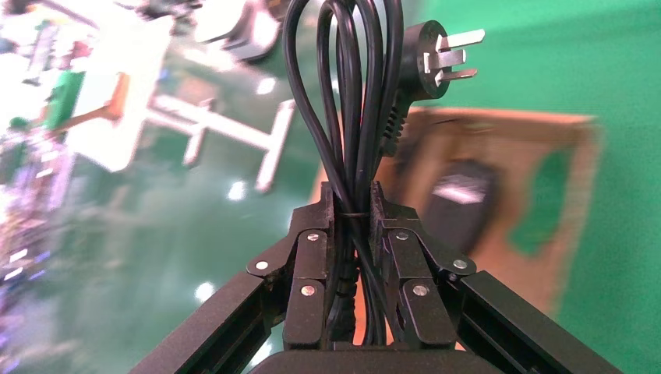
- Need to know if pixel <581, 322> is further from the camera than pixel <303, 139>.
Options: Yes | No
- No
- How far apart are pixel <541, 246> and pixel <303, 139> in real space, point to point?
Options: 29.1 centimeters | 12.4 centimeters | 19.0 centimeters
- 29.1 centimeters
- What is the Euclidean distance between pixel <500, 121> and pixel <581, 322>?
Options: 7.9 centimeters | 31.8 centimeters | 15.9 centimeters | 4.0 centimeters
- 15.9 centimeters
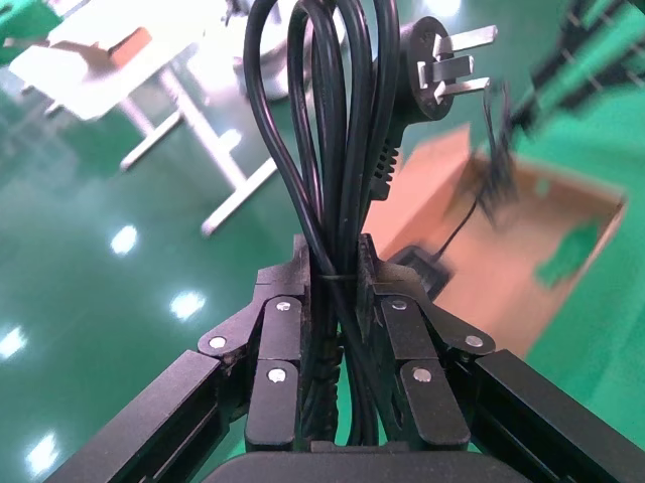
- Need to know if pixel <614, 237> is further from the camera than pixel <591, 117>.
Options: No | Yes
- No
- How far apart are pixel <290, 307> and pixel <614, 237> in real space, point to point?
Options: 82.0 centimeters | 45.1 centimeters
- 45.1 centimeters
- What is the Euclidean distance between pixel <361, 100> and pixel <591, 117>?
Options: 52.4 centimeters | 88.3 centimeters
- 52.4 centimeters
